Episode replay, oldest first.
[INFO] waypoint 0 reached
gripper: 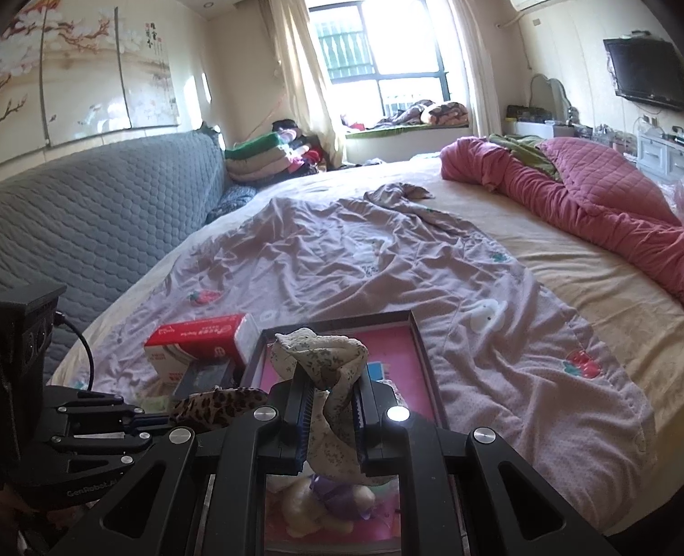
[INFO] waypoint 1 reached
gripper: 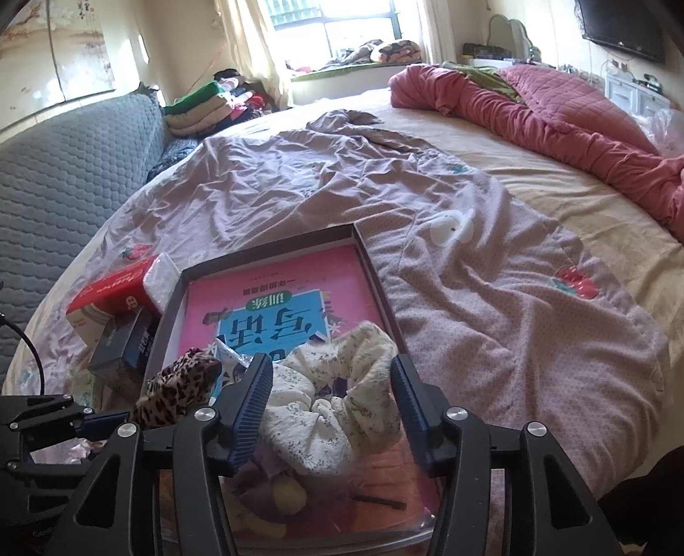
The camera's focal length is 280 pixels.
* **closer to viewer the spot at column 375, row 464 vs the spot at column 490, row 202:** The spot at column 375, row 464.
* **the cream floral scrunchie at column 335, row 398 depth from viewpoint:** 124mm.
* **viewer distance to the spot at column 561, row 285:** 228mm.
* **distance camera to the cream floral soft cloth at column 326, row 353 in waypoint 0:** 99mm.
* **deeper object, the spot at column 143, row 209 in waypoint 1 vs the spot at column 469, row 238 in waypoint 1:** The spot at column 143, row 209 in waypoint 1.
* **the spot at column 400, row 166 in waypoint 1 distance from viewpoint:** 467mm.
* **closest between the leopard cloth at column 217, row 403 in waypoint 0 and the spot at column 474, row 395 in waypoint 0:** The leopard cloth at column 217, row 403 in waypoint 0.
